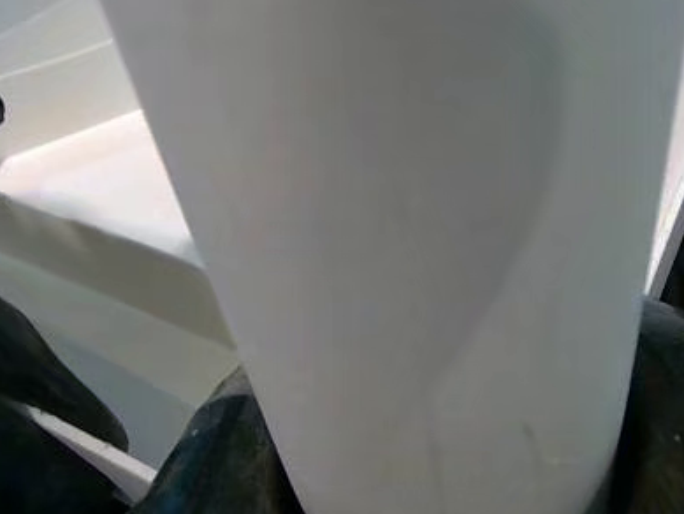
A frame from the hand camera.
- Need the farther of the spot at pixel [410, 497] and the spot at pixel [30, 356] from the camera.
= spot at pixel [30, 356]
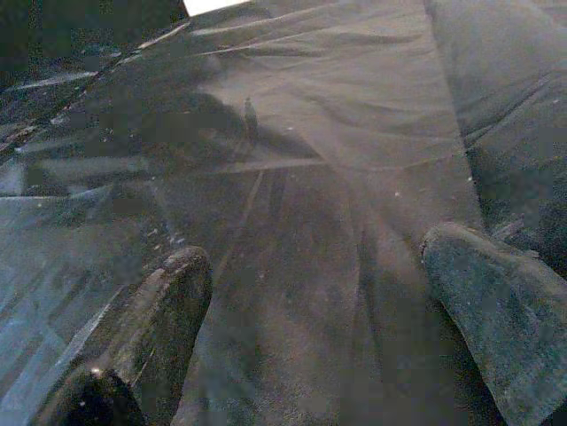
- Need the farther of the spot at pixel [66, 122] and the spot at pixel [314, 289] from the camera.
= spot at pixel [66, 122]
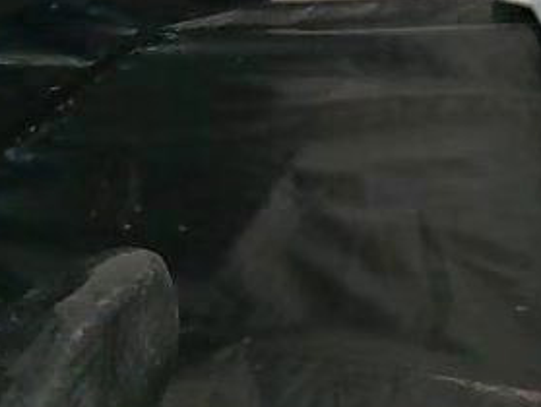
- Need the farther of the spot at pixel [200, 198] and the spot at pixel [512, 367] from the camera.
= spot at pixel [200, 198]
